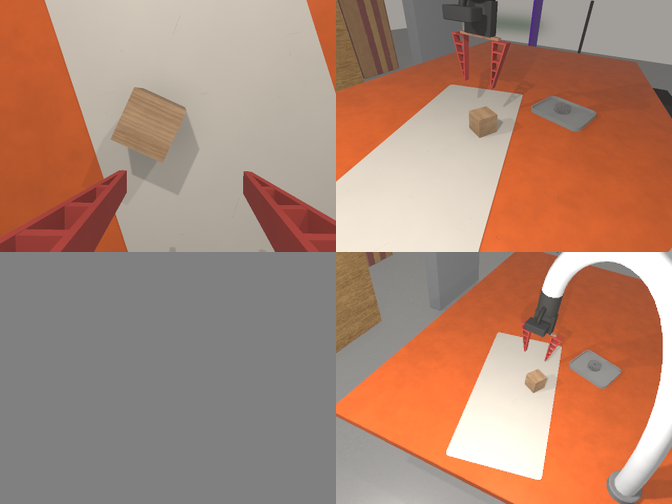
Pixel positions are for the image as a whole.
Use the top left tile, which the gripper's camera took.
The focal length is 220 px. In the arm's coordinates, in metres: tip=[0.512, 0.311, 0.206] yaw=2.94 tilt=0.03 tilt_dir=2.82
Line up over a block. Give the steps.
Block: pixel (148, 123)
Where the gripper would land: (182, 142)
Gap right in the image ≈ -0.030 m
Gap up in the image ≈ 0.029 m
Image right, in the arm's axes = (cos(yaw), sin(yaw)) = (cos(2.94), sin(2.94)) = (-0.980, 0.200)
Image up, in the arm's axes = (-sin(yaw), cos(yaw)) = (-0.200, -0.980)
Move = gap right × image right + gap up × image up = -0.030 × (-0.980, 0.200) + 0.029 × (-0.200, -0.980) = (0.024, -0.034) m
Goal = tip + move = (0.512, 0.311) + (0.024, -0.034) = (0.536, 0.277) m
Distance to move = √(0.024² + (-0.034)²) = 0.042 m
Lined up before the move (within 0.02 m)? 0.042 ≥ 0.02, so no
